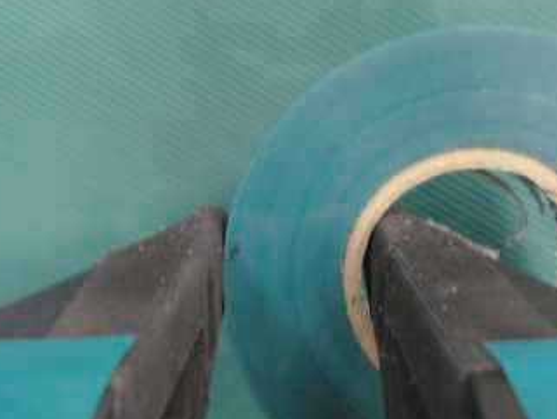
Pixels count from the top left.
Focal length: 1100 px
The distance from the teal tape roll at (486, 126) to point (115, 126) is 8.7 centimetres.
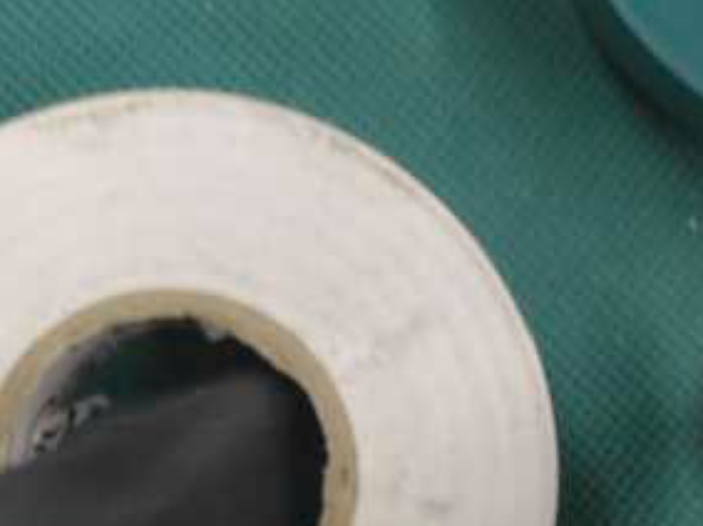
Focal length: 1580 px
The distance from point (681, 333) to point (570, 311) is 1.2 centimetres.
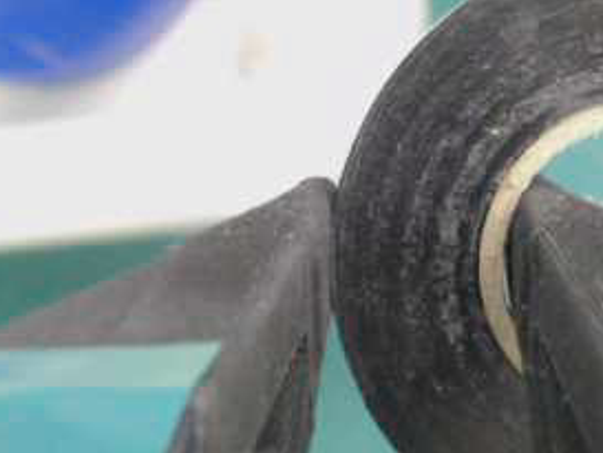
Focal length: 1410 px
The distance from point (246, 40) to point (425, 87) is 12.7 centimetres.
